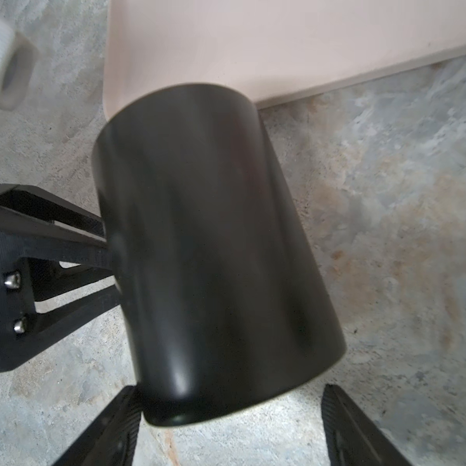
<question>Figure out the distance from the fingertips to the dark cylinder. (in m) Leave out the unit.</question>
<answer>0.031</answer>
